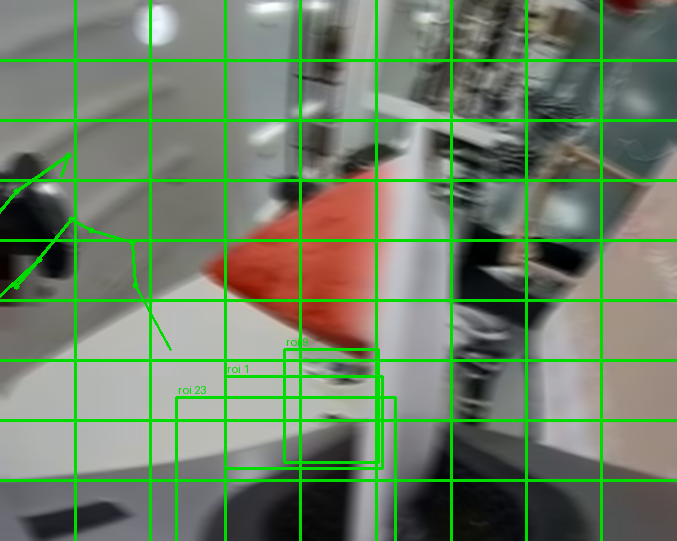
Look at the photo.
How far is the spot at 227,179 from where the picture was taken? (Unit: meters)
6.04m.
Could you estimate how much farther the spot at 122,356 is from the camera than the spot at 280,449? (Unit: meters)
2.36m.
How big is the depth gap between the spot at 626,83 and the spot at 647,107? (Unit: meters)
0.23m.
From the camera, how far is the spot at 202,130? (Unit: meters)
5.09m.
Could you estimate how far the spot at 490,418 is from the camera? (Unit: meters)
1.03m.
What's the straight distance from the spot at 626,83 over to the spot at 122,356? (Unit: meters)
4.24m.
